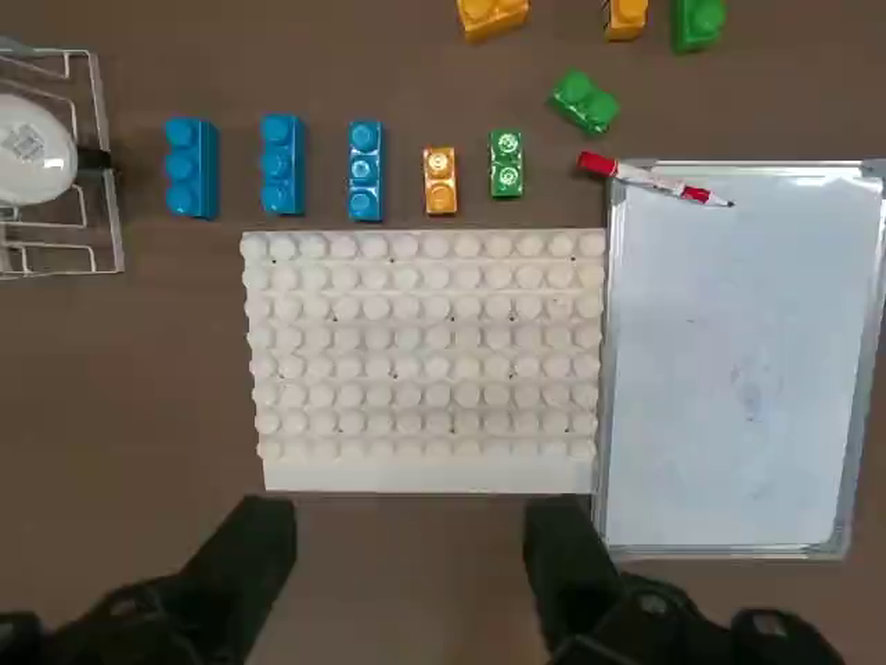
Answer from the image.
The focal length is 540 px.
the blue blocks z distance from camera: 51.6cm
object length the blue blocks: 9.2cm
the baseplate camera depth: 56.9cm
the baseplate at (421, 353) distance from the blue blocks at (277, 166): 23.4cm
